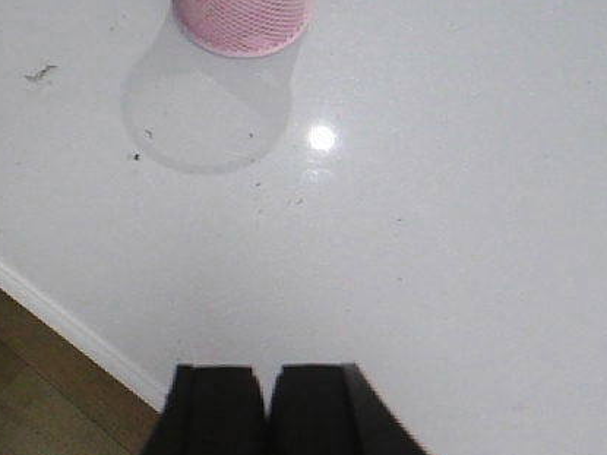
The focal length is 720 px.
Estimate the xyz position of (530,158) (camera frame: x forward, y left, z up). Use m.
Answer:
(0.396, -0.121, 0.037)

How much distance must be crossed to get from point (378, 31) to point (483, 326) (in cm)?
18.2

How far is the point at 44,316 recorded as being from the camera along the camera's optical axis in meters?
0.332

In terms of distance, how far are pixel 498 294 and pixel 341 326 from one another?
0.079 meters

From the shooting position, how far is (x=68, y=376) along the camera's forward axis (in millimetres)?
1093

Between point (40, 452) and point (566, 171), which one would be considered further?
point (40, 452)

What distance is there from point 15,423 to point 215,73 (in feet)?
2.783

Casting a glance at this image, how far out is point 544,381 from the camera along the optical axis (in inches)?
13.54

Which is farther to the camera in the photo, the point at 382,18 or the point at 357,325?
the point at 382,18

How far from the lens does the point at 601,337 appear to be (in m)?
0.356

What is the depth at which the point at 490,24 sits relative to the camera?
1.421ft

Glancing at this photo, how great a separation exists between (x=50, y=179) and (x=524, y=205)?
245mm

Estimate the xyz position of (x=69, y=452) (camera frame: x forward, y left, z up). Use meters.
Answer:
(1.046, 0.345, -0.332)

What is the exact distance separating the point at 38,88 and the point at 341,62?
16.8 cm

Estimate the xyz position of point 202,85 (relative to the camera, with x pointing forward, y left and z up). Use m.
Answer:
(0.396, 0.056, 0.079)

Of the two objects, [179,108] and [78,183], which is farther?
[179,108]

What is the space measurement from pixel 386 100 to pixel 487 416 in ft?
0.573

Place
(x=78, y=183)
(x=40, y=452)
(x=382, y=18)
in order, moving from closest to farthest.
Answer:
(x=78, y=183)
(x=382, y=18)
(x=40, y=452)

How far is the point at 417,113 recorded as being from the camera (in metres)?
0.401

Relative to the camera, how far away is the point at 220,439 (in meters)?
0.093

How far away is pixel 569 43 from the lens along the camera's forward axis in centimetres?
43.2

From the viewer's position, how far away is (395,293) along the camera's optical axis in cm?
35.5

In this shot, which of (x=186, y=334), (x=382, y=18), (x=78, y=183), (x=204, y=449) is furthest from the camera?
(x=382, y=18)
